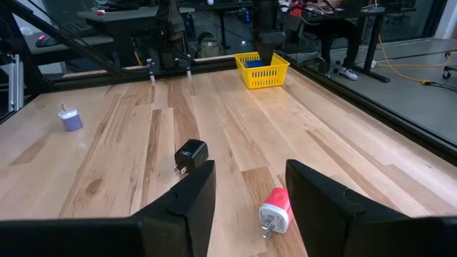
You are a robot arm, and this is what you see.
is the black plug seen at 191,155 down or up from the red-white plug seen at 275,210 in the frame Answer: Up
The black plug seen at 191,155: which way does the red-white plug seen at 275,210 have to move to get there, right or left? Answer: Left
